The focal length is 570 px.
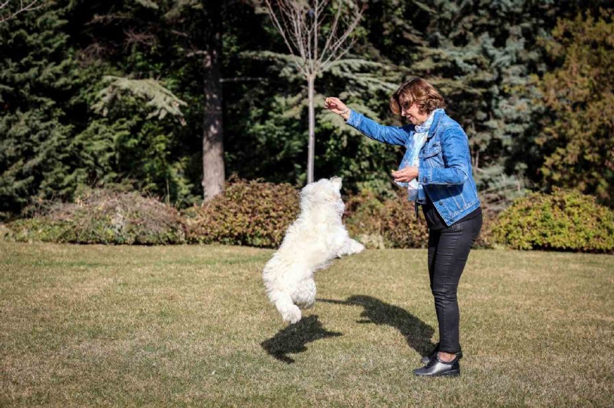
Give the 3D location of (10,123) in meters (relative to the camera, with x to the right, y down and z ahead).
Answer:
(-6.66, -1.82, 12.76)

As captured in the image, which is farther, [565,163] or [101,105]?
[565,163]

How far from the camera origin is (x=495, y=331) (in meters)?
5.94

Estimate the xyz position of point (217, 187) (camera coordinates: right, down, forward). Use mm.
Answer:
(-2396, -453, 15242)

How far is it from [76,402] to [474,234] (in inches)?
122

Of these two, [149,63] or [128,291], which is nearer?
[128,291]

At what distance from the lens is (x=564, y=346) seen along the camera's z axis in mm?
5488

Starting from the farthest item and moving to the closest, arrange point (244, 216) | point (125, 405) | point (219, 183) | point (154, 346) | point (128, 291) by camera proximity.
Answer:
point (219, 183), point (244, 216), point (128, 291), point (154, 346), point (125, 405)

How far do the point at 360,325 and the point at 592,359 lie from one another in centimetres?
219

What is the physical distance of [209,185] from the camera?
15203mm

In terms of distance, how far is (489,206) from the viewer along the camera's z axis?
15391 millimetres

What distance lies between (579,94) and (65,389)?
1437cm

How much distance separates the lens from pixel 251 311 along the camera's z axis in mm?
6371

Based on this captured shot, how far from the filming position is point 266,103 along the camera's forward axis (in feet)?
55.5

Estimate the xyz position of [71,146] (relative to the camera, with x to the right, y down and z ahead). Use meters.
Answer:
(-5.72, -1.39, 13.80)

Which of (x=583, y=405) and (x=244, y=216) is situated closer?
(x=583, y=405)

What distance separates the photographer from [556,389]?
4336mm

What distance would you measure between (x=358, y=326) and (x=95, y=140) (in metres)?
11.3

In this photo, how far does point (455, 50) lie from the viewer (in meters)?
17.3

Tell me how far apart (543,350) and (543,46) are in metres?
15.0

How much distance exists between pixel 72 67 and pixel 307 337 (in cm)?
1150

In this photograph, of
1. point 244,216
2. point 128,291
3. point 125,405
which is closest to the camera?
point 125,405

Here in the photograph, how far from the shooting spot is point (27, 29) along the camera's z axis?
43.8 ft
